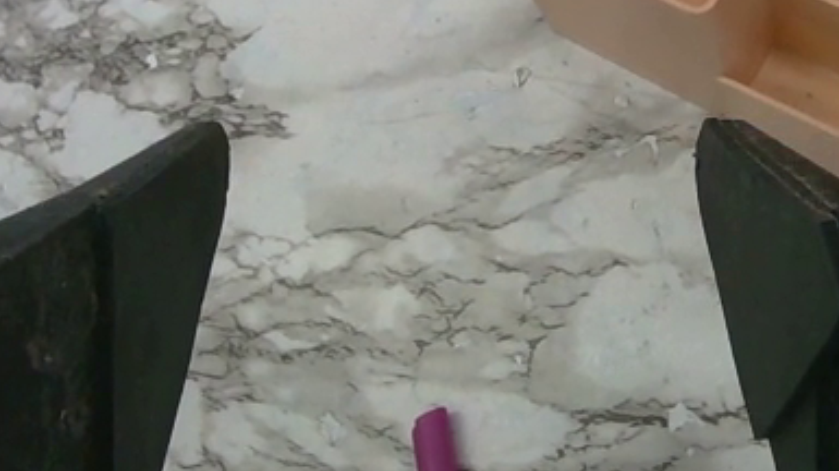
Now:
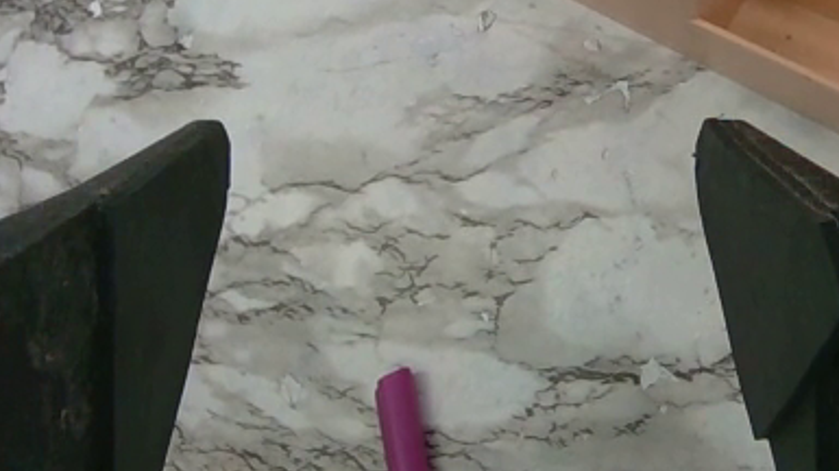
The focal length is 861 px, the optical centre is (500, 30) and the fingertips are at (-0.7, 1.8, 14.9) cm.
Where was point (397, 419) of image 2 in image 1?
[433, 457]
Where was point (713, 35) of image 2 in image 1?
[737, 92]
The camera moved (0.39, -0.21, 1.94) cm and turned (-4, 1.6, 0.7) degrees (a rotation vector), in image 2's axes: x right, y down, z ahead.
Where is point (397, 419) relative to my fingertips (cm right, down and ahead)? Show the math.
In image 1: (433, 457)
Lens distortion: small
Without the rotation = (433, 457) rotated by (4, -1.6, -0.7) degrees = (416, 386)
Parallax in y = 386 - 419 = -33 px
Pixels from centre = 386 - 30 = 356 px
Depth = (focal length × move down - pixels from centre × move ahead) / parallax = (861 × (-0.21) - 356 × 1.94) / (-33) = (-180.81 - 690.64) / (-33) = -871.45 / (-33) = 26.4 cm
Right of the camera = (x - centre x) × depth / focal length = (397 - 500) × 26.4 / 861 = -3.2 cm
Down from the camera = (y - centre y) × depth / focal length = (419 - 30) × 26.4 / 861 = 11.9 cm
Offset = (right, down, depth) - fingertips = (-3.2, 11.9, 26.4) - (-0.7, 1.8, 14.9) = (-2.5, 10.1, 11.5) cm
Is that point where the fingertips would close? no
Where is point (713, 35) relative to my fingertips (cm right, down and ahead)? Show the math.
In image 1: (737, 92)
Lens distortion: small
Without the rotation = (737, 92) rotated by (4, -1.6, -0.7) degrees = (711, 29)
Parallax in y = 29 - 35 = -6 px, too small to triangulate
Depth by eye ≈ 25.2 cm
Right of the camera = (x - centre x) × depth / focal length = (713 - 500) × 25.2 / 861 = 6.2 cm
Down from the camera = (y - centre y) × depth / focal length = (35 - 30) × 25.2 / 861 = 0.1 cm
Offset = (right, down, depth) - fingertips = (6.2, 0.1, 25.2) - (-0.7, 1.8, 14.9) = (6.9, -1.7, 10.3) cm
Is that point where the fingertips would close? no
